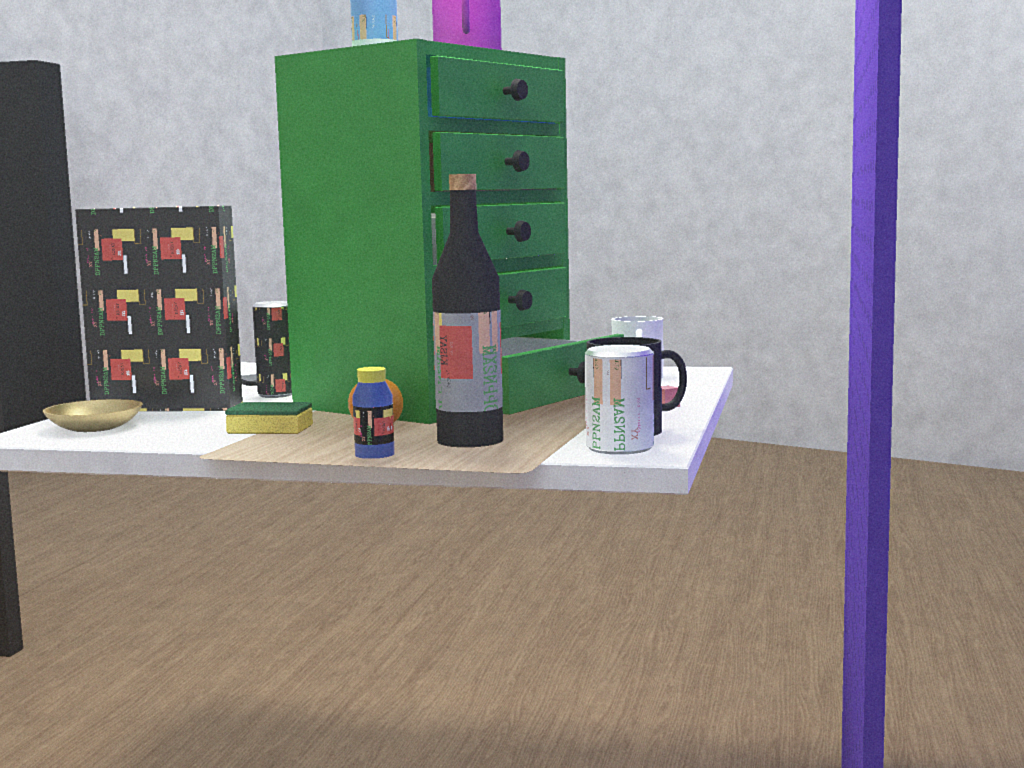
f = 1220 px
More than 210 cm between the camera and the can seen at 619,399? Return a boolean.
false
More than 67 cm between the camera and the bottle seen at 467,330? Return a boolean.
true
More than 200 cm between the camera and the bowl seen at 93,420? Return a boolean.
false
More than 200 cm between the camera and the surface at 103,252? Return a boolean.
false
